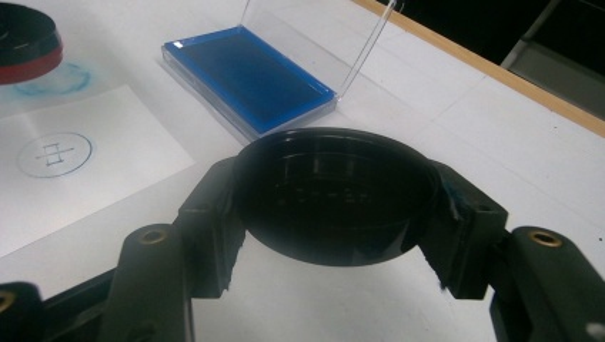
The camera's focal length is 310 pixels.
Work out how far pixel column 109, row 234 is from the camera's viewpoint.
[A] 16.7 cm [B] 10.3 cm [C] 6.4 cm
[A]
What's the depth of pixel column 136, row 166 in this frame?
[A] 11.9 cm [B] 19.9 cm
[B]
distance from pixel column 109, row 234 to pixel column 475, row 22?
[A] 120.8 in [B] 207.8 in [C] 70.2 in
[C]
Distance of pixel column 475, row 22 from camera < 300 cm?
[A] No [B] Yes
[B]
